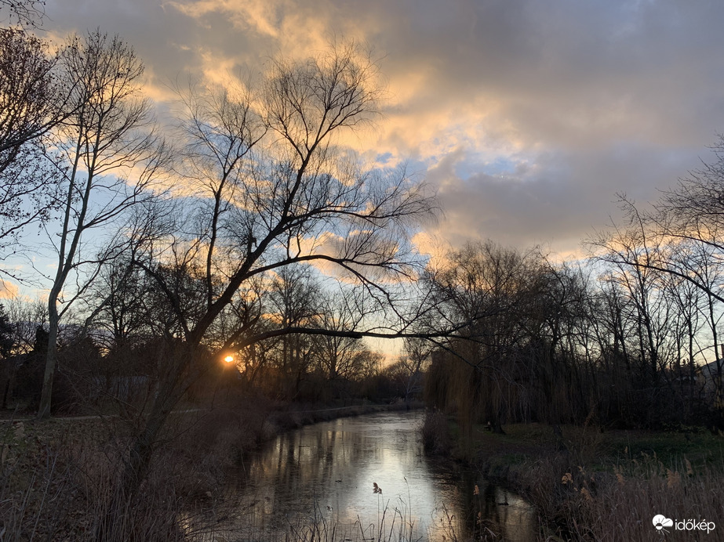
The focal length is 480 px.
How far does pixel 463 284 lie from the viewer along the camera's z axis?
51.0ft

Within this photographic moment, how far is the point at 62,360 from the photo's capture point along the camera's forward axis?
11.6 metres

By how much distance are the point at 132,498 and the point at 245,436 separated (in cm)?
1605

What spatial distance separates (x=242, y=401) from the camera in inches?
1027

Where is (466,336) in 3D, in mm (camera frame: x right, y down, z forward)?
(1784, 1120, 8180)

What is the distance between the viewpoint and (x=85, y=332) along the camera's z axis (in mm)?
12508

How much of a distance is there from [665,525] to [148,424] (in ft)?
23.4

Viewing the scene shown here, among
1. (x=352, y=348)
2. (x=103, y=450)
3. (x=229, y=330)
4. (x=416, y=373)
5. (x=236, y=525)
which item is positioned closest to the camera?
(x=103, y=450)

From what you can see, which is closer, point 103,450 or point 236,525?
point 103,450

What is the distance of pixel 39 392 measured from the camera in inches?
784

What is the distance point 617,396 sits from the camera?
2161 cm

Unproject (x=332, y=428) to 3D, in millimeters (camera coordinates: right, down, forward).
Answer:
(-1993, 10570, 31984)

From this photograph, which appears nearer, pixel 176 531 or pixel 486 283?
pixel 176 531

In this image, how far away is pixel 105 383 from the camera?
891 cm

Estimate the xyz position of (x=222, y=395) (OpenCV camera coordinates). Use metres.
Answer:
(-7.09, 6.31, 24.28)

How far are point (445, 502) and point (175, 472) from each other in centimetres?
759

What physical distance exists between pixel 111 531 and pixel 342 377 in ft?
166

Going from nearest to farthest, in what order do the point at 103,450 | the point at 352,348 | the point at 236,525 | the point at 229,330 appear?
the point at 103,450
the point at 236,525
the point at 229,330
the point at 352,348

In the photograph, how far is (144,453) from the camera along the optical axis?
7270mm

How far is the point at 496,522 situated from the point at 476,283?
9.25m

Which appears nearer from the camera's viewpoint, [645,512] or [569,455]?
[645,512]

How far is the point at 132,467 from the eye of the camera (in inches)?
244

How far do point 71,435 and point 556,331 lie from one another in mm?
16274
